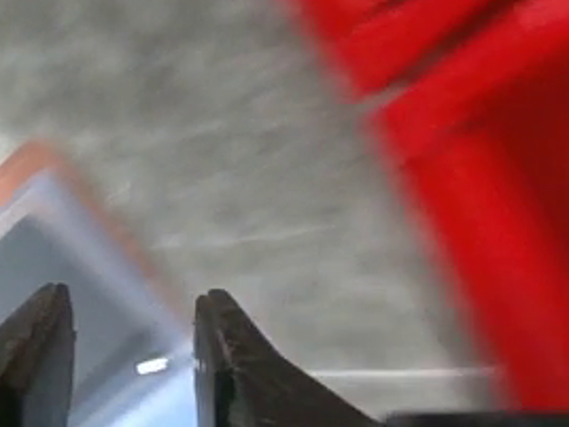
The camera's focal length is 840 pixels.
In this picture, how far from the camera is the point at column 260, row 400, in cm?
Looking through the camera, the point at column 260, row 400 is about 9.1 centimetres away.
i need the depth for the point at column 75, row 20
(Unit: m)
The range from the camera to the point at column 75, row 20 is 0.261 metres.
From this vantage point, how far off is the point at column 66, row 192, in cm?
The camera sees the point at column 66, row 192 at a depth of 26.0 centimetres.
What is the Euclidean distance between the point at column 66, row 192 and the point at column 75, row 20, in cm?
Measured point to point, the point at column 66, row 192 and the point at column 75, row 20 are 5.5 centimetres apart.
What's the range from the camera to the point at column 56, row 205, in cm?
The point at column 56, row 205 lies at roughly 26.1 centimetres from the camera.
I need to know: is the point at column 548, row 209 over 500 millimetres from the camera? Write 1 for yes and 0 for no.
0
